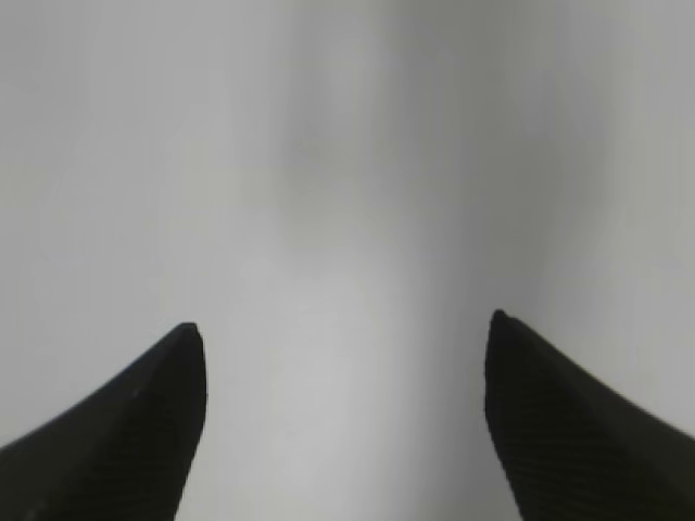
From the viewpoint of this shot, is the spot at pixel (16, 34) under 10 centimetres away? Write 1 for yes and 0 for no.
0

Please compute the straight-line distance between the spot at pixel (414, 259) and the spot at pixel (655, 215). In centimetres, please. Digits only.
10

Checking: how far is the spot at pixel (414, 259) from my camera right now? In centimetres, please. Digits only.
22

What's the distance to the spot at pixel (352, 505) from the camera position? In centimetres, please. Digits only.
23

